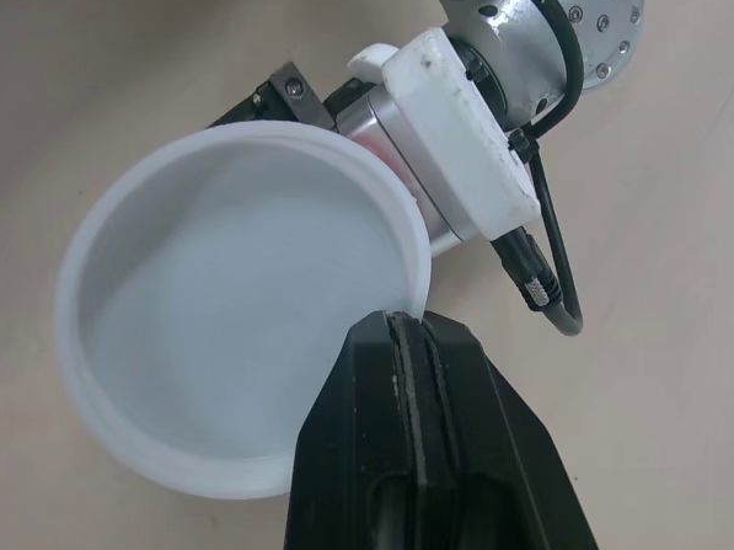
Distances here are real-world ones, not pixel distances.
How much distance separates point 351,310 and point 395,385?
39mm

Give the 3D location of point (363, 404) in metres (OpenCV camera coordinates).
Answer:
(0.000, 0.017, 0.065)

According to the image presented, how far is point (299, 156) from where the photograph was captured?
0.313 ft

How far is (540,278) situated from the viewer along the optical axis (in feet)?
0.54

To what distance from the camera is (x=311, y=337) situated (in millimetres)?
106

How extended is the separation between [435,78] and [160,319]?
8.4 centimetres

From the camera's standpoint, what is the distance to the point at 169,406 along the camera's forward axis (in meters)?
0.10

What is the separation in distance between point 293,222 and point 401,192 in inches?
0.99

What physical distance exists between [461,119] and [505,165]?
0.02 m

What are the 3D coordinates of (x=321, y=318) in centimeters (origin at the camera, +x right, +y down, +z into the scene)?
(-1.0, 1.0, 10.6)

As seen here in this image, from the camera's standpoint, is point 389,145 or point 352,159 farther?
point 389,145

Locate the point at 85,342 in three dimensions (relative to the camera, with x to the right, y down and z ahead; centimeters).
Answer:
(-5.4, 1.3, 9.0)

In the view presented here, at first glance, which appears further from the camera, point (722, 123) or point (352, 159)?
point (722, 123)

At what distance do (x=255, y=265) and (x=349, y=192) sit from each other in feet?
0.09

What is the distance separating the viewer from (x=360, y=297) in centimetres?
10.5

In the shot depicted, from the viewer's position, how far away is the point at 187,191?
0.321ft

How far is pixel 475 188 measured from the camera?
0.414 ft

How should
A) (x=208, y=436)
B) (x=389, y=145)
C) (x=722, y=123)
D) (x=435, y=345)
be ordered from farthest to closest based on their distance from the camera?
(x=722, y=123), (x=389, y=145), (x=208, y=436), (x=435, y=345)

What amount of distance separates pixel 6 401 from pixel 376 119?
0.20m

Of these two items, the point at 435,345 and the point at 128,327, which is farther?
the point at 128,327

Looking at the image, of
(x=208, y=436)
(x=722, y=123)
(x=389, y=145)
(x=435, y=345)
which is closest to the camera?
(x=435, y=345)

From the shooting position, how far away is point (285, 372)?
10.5 cm

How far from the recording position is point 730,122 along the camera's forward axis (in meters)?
0.38
